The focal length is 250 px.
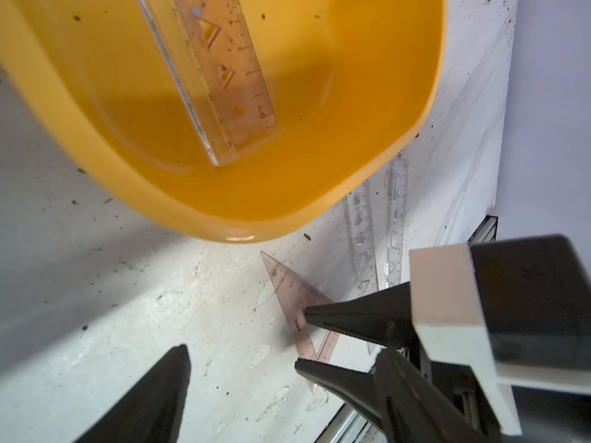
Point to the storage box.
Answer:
[263,198]

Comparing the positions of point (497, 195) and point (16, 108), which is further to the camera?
point (497, 195)

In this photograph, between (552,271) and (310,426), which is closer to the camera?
(552,271)

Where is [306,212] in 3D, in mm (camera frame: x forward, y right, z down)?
(79, 3, -3)

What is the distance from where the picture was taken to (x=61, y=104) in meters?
0.039

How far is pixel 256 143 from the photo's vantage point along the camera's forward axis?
134 mm

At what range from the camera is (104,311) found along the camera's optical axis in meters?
0.106

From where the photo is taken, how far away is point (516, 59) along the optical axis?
19.22 inches

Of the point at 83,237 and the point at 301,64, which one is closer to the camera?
the point at 83,237

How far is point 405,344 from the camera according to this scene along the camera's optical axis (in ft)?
0.550

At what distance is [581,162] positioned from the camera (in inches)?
19.15

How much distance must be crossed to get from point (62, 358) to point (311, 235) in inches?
5.65

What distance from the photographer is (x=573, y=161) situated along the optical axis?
0.493m

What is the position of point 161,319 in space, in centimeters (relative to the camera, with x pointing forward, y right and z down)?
(12.3, -6.6, 4.5)

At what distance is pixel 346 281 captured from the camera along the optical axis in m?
0.229

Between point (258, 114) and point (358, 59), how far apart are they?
0.222 ft

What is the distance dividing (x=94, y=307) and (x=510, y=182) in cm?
73.3

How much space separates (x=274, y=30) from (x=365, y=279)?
0.666 ft
